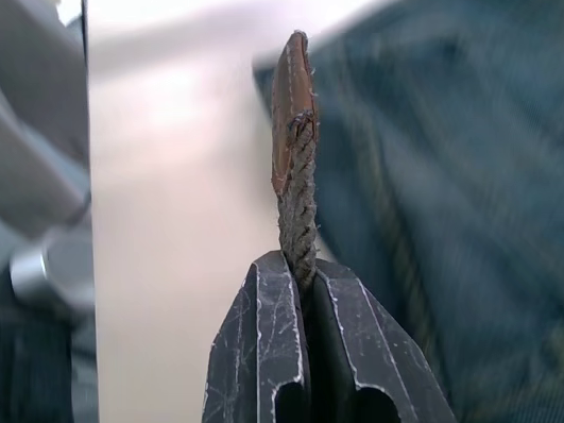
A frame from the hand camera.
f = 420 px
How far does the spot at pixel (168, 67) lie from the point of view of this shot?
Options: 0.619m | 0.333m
0.333m
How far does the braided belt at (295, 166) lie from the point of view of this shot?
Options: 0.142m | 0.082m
0.082m
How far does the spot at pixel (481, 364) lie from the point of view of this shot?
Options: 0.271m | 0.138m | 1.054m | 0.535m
0.138m
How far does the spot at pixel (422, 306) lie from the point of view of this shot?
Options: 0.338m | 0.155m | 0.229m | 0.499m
0.155m
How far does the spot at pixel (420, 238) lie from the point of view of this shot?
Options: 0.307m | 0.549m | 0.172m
0.172m
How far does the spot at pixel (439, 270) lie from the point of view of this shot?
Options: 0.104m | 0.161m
0.161m
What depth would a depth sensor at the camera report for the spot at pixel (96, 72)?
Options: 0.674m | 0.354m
0.354m
